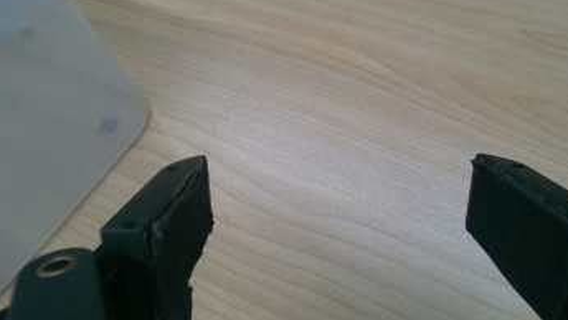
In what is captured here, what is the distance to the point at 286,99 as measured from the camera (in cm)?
22.2

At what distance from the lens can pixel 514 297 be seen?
0.14 meters

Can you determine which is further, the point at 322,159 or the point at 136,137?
the point at 136,137

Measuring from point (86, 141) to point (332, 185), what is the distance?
5.19 inches

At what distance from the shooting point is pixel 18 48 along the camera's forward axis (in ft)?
0.50

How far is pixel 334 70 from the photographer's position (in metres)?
0.23

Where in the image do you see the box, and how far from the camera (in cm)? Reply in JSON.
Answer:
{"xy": [33, 117], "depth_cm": 16.8}

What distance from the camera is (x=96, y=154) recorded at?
204mm

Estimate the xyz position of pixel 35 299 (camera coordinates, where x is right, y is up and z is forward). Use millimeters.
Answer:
(-37, -21, 56)

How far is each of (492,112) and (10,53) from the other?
230 mm

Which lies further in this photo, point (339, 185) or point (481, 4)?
point (481, 4)

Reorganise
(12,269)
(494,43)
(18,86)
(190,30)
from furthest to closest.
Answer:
(190,30)
(494,43)
(12,269)
(18,86)

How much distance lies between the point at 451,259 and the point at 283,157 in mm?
99

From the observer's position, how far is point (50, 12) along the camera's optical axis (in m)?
0.16

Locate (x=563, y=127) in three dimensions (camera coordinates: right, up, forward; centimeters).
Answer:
(14.7, 1.7, 17.8)

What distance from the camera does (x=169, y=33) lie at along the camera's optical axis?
27.5cm

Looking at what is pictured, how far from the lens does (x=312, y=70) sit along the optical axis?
0.755 feet

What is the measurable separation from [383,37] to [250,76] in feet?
0.30
